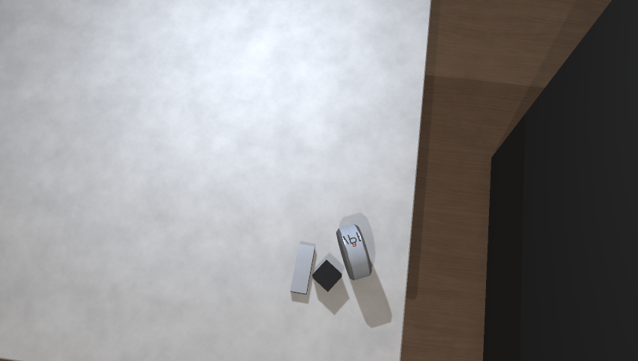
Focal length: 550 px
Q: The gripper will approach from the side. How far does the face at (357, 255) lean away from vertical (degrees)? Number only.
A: 71
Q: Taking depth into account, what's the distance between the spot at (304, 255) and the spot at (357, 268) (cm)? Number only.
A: 10.7
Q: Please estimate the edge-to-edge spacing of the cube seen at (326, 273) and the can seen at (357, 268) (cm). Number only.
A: 1.0
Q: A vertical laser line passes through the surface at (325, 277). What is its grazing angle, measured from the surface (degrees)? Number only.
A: 90
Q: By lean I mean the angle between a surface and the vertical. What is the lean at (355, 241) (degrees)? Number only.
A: 78
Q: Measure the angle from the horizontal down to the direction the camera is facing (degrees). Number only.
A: 72
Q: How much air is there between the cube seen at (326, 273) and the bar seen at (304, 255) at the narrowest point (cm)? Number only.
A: 0.5
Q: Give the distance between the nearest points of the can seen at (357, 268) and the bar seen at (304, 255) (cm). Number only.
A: 3.9
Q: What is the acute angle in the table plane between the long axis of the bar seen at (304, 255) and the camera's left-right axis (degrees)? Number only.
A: 80
